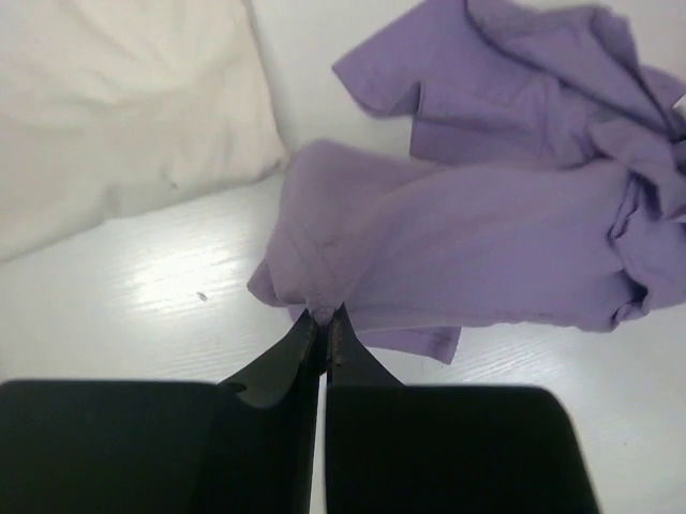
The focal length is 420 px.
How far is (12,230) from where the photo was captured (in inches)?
11.43

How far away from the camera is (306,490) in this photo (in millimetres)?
71

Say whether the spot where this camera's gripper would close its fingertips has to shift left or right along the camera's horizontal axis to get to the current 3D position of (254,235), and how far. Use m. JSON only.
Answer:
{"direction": "left", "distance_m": 0.065}

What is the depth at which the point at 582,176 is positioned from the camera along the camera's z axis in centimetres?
34.4

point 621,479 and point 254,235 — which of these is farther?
point 621,479

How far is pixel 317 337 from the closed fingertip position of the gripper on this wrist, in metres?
0.038

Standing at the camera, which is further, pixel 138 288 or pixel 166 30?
pixel 138 288

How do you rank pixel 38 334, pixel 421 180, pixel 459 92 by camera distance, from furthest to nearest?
pixel 459 92 → pixel 38 334 → pixel 421 180

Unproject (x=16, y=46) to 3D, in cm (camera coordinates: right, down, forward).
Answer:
(-22.0, -14.4, 28.1)

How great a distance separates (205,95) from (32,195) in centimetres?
13.7

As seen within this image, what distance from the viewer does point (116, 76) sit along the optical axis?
0.964ft

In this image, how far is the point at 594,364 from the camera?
397 mm

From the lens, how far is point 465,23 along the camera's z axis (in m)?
0.355

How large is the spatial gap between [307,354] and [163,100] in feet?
0.888

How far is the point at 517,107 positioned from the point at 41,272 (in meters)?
0.410

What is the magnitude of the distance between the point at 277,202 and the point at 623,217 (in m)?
0.287

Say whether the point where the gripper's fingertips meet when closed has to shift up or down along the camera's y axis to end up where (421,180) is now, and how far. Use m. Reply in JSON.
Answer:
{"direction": "up", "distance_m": 0.070}

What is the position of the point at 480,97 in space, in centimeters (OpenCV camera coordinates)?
(12.0, -14.2, 36.4)

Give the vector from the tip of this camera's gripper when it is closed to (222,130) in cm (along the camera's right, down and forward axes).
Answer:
(-8.0, -11.0, 14.9)

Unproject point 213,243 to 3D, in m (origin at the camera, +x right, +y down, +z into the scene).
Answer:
(-0.102, -0.014, 0.333)

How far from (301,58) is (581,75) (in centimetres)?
24.4

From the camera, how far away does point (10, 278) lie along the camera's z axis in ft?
1.019

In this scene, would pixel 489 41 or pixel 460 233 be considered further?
pixel 489 41

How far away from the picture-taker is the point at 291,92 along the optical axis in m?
0.337

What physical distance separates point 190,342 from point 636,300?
389 millimetres

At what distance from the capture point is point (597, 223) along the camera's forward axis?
343 mm

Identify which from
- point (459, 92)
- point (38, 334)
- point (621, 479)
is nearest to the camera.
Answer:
point (38, 334)
